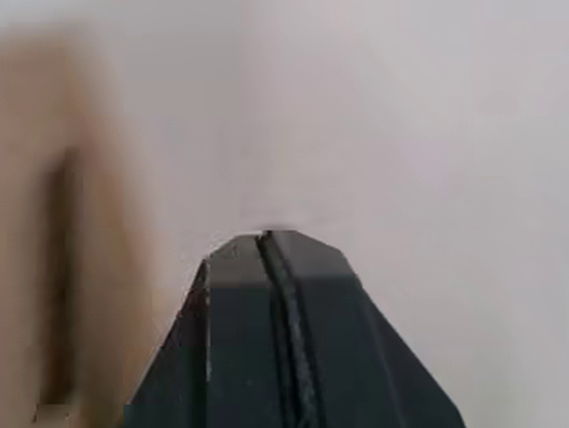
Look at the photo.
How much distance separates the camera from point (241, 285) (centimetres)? 7.5 cm.
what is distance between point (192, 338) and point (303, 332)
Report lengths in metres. 0.011 m.
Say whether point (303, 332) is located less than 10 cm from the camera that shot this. Yes.
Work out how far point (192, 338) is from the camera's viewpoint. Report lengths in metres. 0.071 m.
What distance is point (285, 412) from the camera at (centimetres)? 6.3 cm.
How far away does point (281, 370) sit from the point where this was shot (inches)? 2.6 in.
